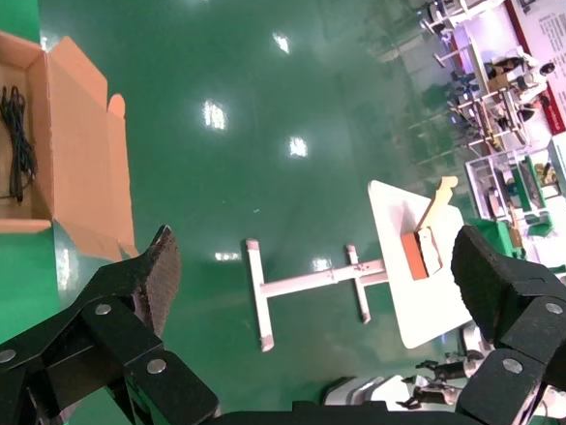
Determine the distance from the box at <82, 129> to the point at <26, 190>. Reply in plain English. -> 127 millimeters or so.
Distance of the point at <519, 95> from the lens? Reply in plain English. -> That's 5127 millimeters.
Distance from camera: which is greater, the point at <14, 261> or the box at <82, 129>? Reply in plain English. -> I think the box at <82, 129>.
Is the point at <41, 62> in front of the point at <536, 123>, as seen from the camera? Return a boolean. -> True
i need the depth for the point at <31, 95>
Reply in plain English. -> Its depth is about 585 millimeters.
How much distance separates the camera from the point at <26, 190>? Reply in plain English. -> That's 560 millimeters.
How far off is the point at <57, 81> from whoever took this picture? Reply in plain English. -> I'd estimate 585 millimeters.
